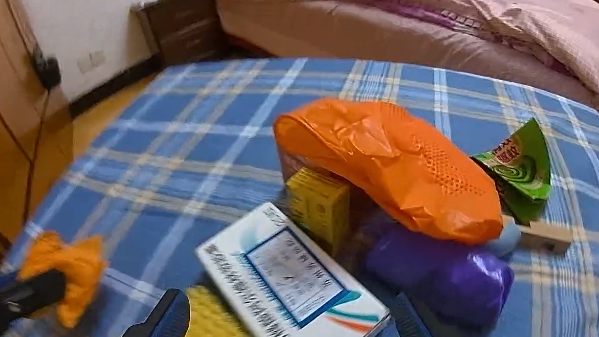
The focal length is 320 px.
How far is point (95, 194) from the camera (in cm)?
23.2
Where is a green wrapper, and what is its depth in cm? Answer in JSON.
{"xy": [522, 166], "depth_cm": 18.2}
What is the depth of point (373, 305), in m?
0.12
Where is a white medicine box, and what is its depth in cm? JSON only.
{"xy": [292, 291], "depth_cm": 13.3}
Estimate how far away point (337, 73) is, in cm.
29.8
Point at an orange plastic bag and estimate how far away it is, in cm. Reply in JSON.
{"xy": [384, 171], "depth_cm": 12.2}
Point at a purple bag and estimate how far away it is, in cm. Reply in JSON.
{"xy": [440, 278], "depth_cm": 12.5}
